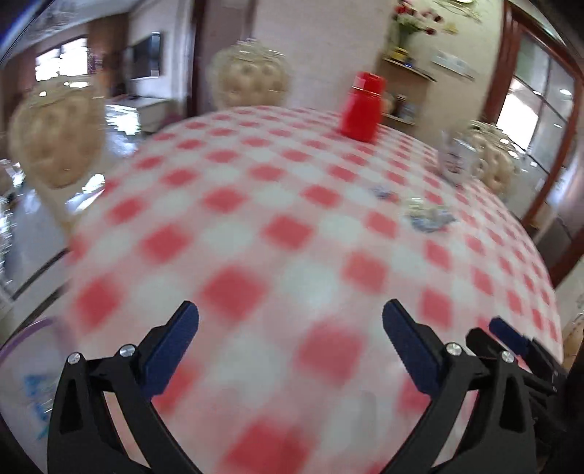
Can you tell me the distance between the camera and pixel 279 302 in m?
0.22

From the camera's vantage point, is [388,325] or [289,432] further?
[289,432]

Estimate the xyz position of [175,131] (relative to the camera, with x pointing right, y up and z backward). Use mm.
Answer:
(-323, 304, -518)

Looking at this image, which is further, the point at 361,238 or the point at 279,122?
the point at 279,122

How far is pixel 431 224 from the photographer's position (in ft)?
1.17

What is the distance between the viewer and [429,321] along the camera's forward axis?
0.23 meters

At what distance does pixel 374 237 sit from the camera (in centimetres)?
31.8

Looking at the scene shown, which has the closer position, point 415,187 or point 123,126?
point 415,187

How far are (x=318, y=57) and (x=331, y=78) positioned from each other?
7.09 inches

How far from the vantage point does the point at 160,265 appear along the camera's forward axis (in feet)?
0.73

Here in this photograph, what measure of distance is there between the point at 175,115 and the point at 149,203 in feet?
9.27

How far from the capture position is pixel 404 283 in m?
0.26

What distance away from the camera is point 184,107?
2119 mm

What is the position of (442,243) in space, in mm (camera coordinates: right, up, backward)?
(276, -7, -343)

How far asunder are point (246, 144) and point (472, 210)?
2.088ft

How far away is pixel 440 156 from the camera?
1.932 feet

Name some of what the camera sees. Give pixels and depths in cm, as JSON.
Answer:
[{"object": "red container", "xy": [361, 107], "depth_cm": 58.2}, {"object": "white mug", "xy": [456, 160], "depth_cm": 53.0}, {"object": "red-and-white checked tablecloth", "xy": [292, 226], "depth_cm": 30.6}]

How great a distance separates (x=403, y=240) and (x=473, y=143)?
138.1 centimetres
